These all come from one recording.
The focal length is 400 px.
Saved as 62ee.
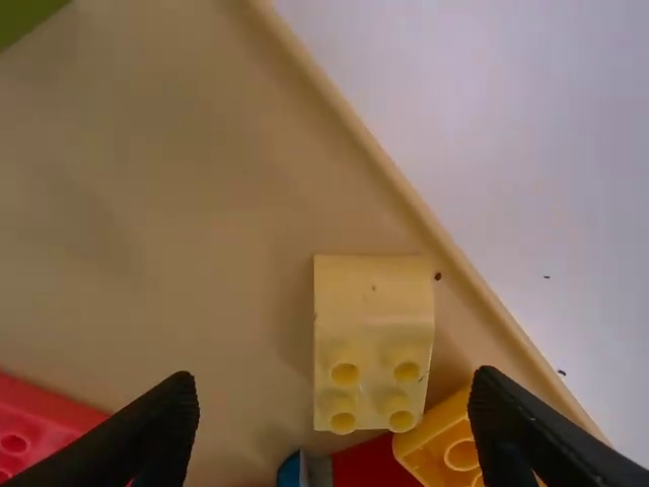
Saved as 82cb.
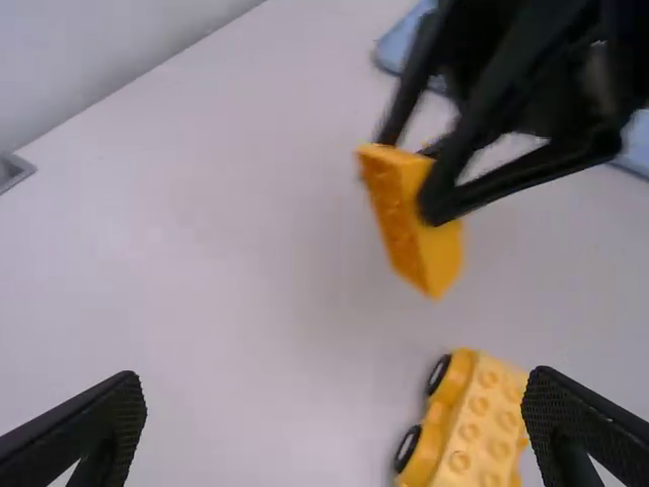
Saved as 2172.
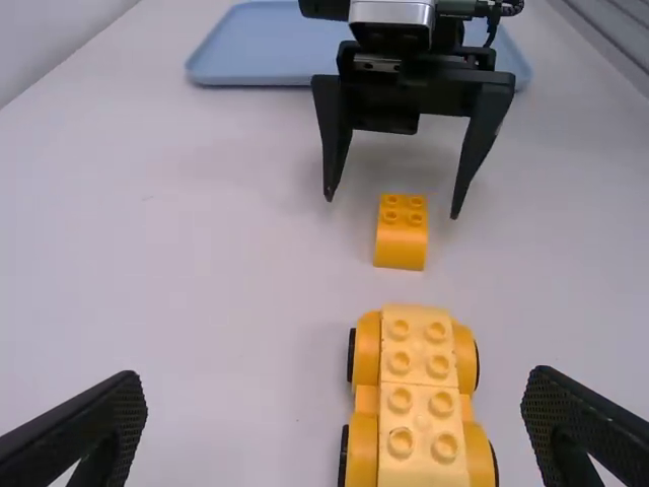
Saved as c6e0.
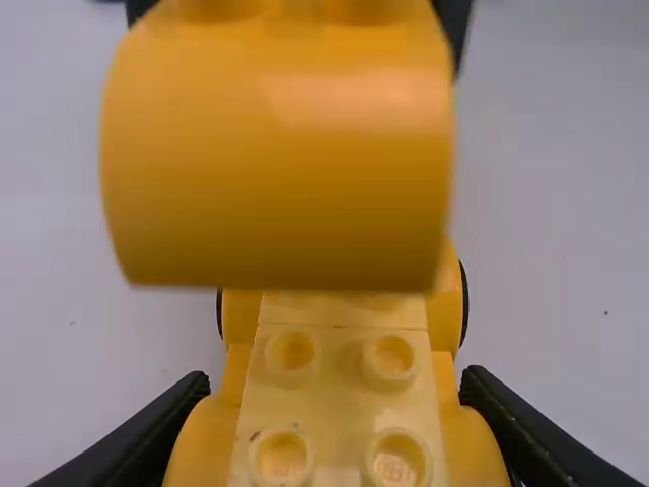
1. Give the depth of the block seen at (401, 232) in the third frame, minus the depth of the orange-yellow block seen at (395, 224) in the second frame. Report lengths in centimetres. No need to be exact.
10cm
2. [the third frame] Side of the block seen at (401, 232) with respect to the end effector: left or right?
right
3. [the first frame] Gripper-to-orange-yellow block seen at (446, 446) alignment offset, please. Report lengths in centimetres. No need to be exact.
right 3cm, down 3cm
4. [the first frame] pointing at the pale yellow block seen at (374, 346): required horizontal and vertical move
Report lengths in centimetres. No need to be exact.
right 1cm, up 0cm
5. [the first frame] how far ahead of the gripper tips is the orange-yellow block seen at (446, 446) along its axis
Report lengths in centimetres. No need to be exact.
1cm
